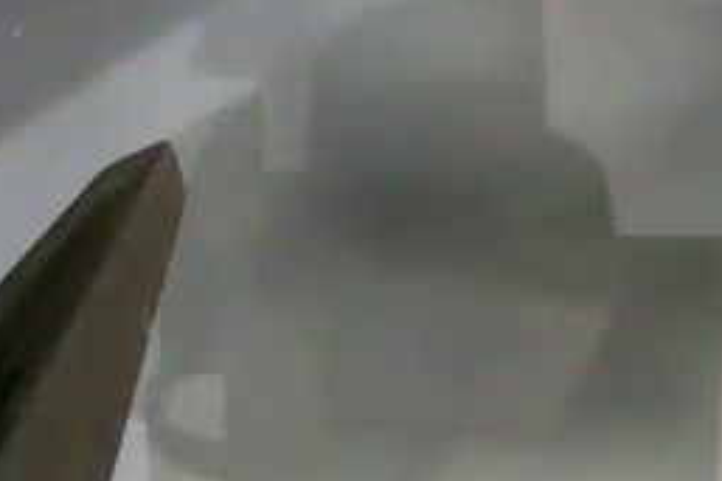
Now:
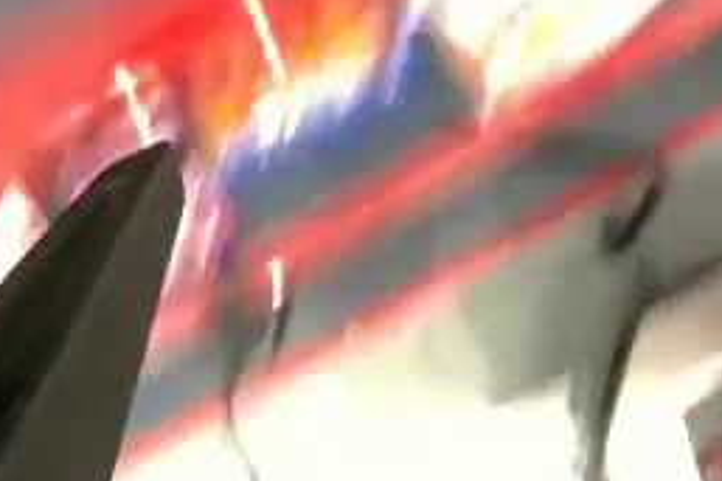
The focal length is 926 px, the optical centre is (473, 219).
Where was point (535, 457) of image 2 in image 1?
out of view
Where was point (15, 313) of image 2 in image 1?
on the gripper
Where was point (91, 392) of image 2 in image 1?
on the gripper
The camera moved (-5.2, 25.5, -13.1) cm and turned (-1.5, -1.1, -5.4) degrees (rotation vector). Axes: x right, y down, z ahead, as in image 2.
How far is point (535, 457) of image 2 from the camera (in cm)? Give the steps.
In image 1: out of view, so can't triangulate
Depth: about 118.7 cm
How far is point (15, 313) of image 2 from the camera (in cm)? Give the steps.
In image 1: it moves with the camera, so can't triangulate
Depth: about 9.2 cm
